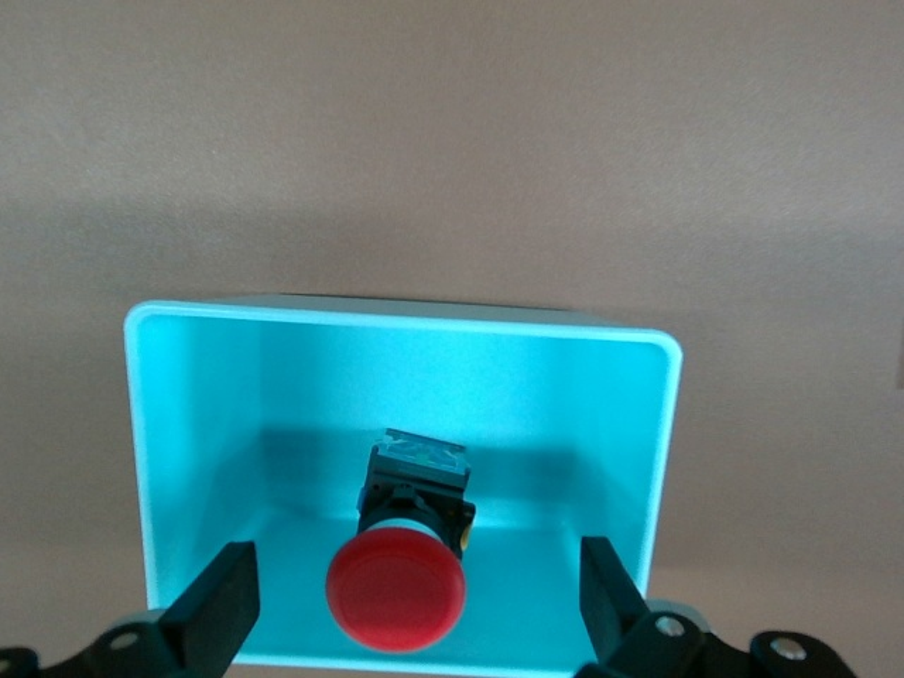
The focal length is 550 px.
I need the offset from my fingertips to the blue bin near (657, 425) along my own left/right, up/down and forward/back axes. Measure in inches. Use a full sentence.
My fingers reach the blue bin near (657, 425) once I move 2.5 in to the right, 1.7 in up and 0.6 in back.
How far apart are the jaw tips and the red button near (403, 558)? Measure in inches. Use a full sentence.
The distance separating the red button near (403, 558) from the fingertips is 0.9 in.
